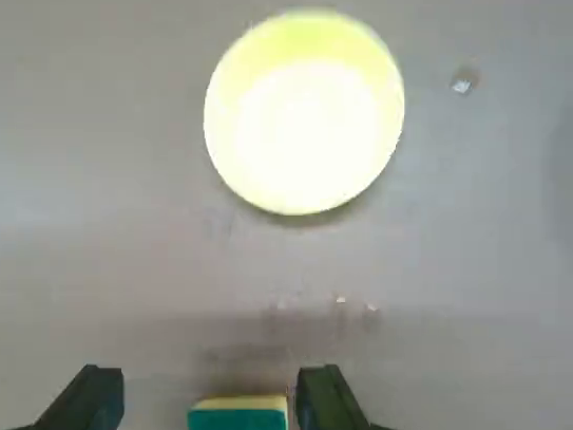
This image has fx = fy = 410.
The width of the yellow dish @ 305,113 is 12.0 cm.
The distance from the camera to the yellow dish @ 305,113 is 28.3 cm.
